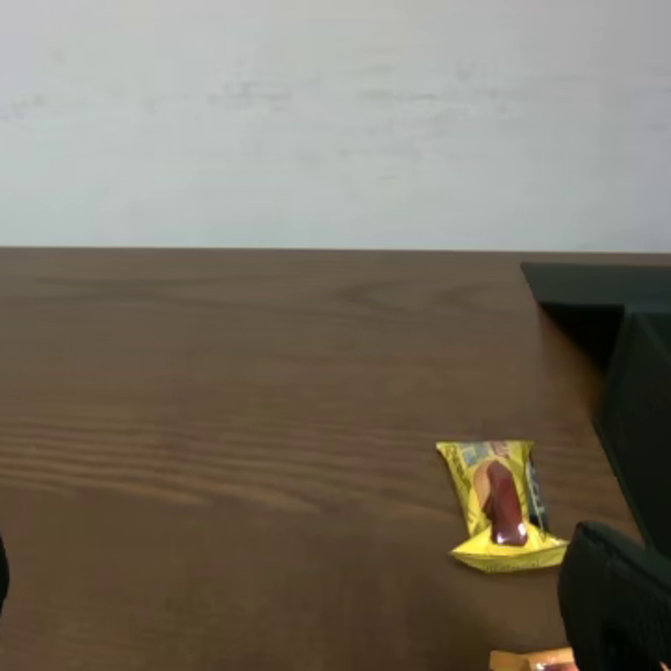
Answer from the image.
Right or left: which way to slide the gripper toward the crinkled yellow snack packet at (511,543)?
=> right
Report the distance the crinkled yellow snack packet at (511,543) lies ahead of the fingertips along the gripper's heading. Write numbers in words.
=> thirteen centimetres
